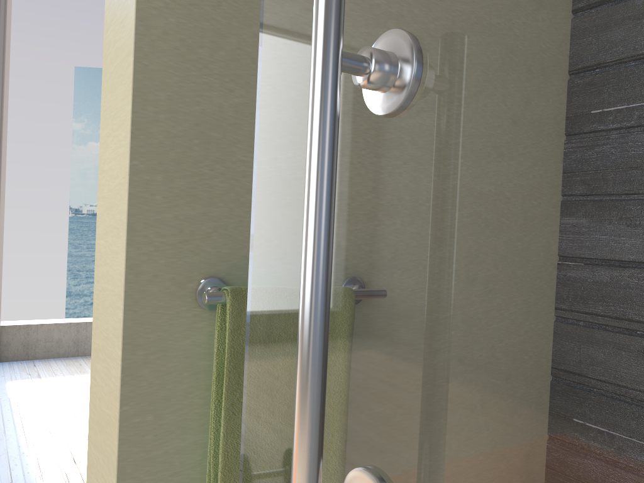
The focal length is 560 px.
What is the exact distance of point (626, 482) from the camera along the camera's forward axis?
190 millimetres

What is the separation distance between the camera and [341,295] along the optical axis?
34 centimetres

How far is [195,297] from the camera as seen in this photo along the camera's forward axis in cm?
75

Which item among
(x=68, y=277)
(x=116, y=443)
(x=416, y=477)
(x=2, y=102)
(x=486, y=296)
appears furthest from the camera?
(x=68, y=277)

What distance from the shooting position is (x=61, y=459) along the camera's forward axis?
2.41m

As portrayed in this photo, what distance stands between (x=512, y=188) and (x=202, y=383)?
0.62m

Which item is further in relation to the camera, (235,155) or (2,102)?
(2,102)

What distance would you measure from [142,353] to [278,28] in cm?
47

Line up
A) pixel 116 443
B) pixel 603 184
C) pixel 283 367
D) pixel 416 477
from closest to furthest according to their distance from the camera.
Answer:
pixel 603 184
pixel 416 477
pixel 283 367
pixel 116 443

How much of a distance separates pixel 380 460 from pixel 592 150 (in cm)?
19

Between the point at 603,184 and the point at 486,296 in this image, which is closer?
the point at 603,184

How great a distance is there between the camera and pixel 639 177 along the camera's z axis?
7.5 inches

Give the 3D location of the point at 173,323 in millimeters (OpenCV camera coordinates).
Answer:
(-196, 109, 739)

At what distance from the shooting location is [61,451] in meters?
2.49

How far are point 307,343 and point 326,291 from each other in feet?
0.09

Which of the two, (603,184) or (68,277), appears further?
(68,277)

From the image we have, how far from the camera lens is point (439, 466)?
27cm

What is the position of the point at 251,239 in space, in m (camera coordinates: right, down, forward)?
(-0.06, 0.00, 0.45)

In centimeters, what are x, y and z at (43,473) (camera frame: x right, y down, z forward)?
(-113, 94, 227)

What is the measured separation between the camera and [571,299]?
210mm

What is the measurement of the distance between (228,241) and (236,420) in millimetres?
239

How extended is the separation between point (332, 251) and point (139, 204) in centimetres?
49

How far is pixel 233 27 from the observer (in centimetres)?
76
